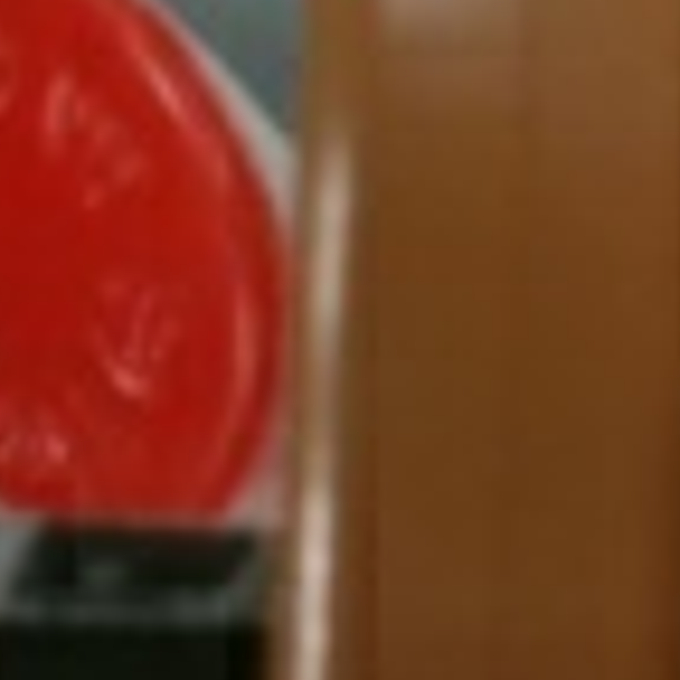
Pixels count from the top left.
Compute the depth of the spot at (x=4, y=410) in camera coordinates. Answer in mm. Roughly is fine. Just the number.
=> 160
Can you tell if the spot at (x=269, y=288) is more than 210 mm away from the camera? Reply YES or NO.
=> NO
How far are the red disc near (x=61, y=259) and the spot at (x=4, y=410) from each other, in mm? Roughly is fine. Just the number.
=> 23
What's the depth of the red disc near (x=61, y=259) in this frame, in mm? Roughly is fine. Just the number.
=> 146
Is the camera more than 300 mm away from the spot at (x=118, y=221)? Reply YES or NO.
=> NO
